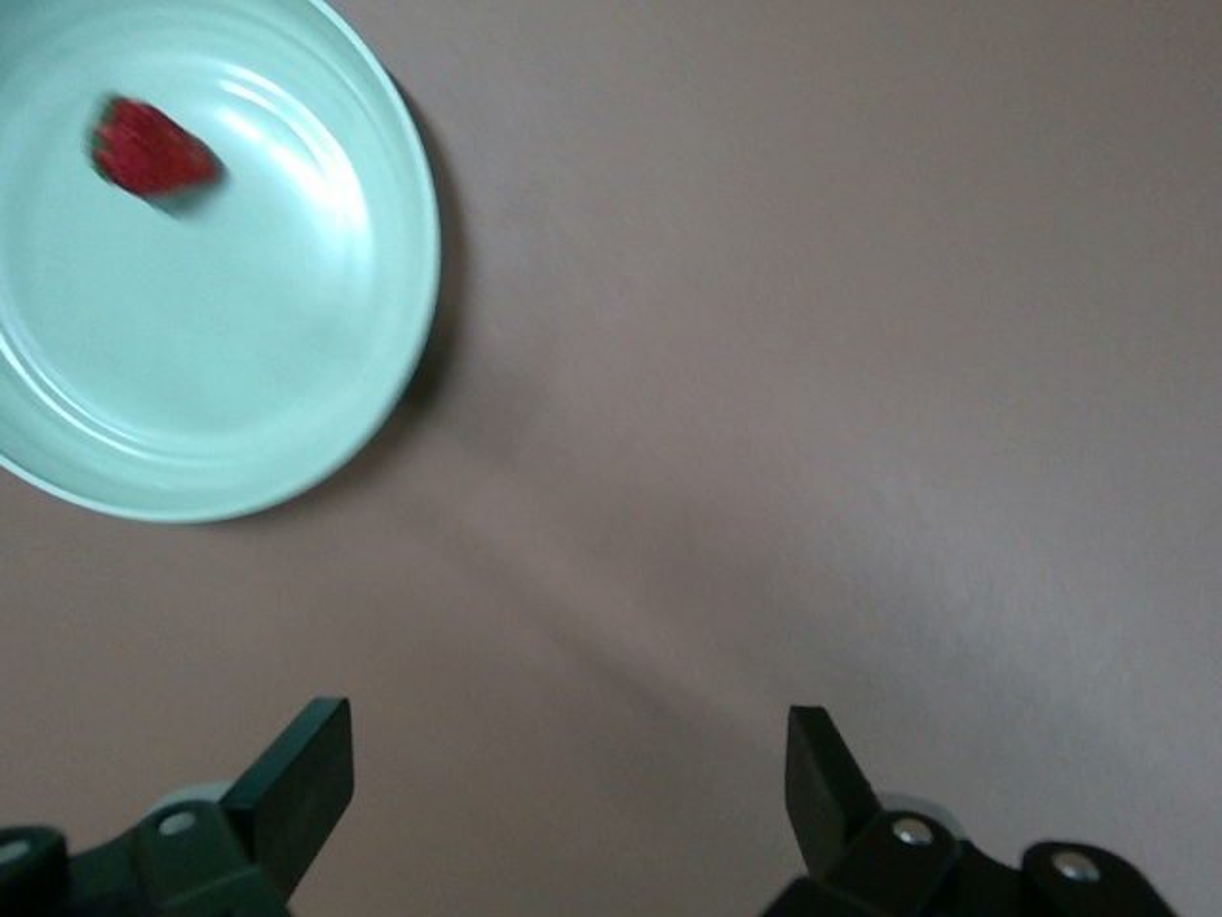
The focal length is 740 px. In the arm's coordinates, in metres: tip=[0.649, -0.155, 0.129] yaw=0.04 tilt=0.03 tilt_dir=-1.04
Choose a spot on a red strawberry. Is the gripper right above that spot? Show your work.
Red strawberry: pixel (142, 151)
Where the gripper would land: (587, 585)
Gap right in the picture ≈ -0.143 m
Gap up in the picture ≈ 0.160 m
Picture right, in the arm's axes = (cos(yaw), sin(yaw)) = (cos(0.04), sin(0.04)) = (0.999, 0.040)
Picture up, in the arm's axes = (-sin(yaw), cos(yaw)) = (-0.040, 0.999)
Move = gap right · picture right + gap up · picture up = -0.143 · (0.999, 0.040) + 0.160 · (-0.040, 0.999) = (-0.149, 0.154) m
Target = tip + move = (0.649, -0.155) + (-0.149, 0.154) = (0.500, -0.001) m
Distance to move = √((-0.149)² + 0.154²) = 0.214 m
Lined up (within 0.02 m)? 0.214 ≥ 0.02, so no
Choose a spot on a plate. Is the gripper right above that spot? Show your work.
Plate: pixel (210, 348)
Where the gripper would land: (587, 585)
Gap right in the picture ≈ -0.138 m
Gap up in the picture ≈ 0.097 m
Picture right, in the arm's axes = (cos(yaw), sin(yaw)) = (cos(0.04), sin(0.04)) = (0.999, 0.040)
Picture up, in the arm's axes = (-sin(yaw), cos(yaw)) = (-0.040, 0.999)
Move = gap right · picture right + gap up · picture up = -0.138 · (0.999, 0.040) + 0.097 · (-0.040, 0.999) = (-0.142, 0.091) m
Target = tip + move = (0.649, -0.155) + (-0.142, 0.091) = (0.507, -0.064) m
Distance to move = √((-0.142)² + 0.091²) = 0.169 m
Lined up (within 0.02 m)? 0.169 ≥ 0.02, so no
